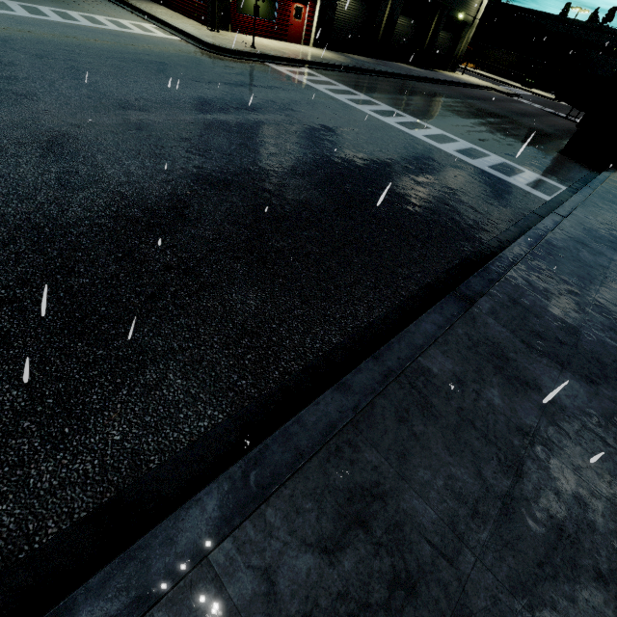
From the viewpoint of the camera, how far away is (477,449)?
279 cm

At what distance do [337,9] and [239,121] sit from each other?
2300 centimetres

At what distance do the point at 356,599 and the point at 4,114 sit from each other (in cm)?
898

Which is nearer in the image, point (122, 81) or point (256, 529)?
point (256, 529)

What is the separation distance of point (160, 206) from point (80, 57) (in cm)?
882

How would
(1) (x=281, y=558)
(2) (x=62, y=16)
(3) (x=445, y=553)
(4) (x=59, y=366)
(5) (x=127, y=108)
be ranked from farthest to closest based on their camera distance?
(2) (x=62, y=16) > (5) (x=127, y=108) > (4) (x=59, y=366) > (3) (x=445, y=553) > (1) (x=281, y=558)

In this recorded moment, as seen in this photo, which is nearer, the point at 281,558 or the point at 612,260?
the point at 281,558

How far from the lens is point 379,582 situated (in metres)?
1.97

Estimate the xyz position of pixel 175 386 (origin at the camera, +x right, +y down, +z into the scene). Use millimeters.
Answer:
(-1228, 719, 2857)

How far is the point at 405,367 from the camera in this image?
3.25 meters

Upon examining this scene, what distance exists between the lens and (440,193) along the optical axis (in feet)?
26.2

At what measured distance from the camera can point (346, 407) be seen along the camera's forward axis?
2.76 metres

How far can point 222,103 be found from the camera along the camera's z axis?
9227 millimetres

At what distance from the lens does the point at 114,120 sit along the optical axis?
6.70 m

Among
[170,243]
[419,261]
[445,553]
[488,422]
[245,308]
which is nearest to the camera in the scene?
[445,553]

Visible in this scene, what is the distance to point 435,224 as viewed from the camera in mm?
6590

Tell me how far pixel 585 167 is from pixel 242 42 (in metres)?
18.7

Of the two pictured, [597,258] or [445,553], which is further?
[597,258]

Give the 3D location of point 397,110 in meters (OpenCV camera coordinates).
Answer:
(4.20, -9.33, 14.52)

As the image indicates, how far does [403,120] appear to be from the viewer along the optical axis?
1330cm

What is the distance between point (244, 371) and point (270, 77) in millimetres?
14799

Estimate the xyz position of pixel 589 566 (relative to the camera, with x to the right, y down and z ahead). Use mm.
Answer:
(2107, 1933, 2312)

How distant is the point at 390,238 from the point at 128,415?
4.88 metres
